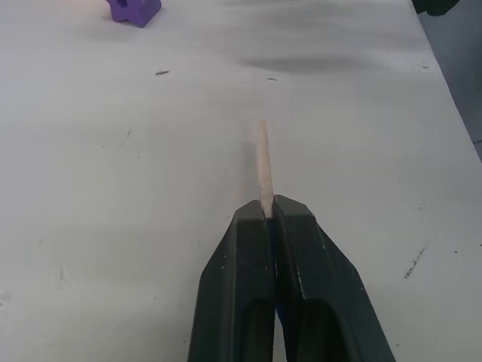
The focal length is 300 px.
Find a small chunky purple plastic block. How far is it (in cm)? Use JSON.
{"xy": [138, 11], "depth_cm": 19.0}
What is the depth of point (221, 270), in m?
0.065
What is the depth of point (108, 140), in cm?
14.4
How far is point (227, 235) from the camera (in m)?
0.075
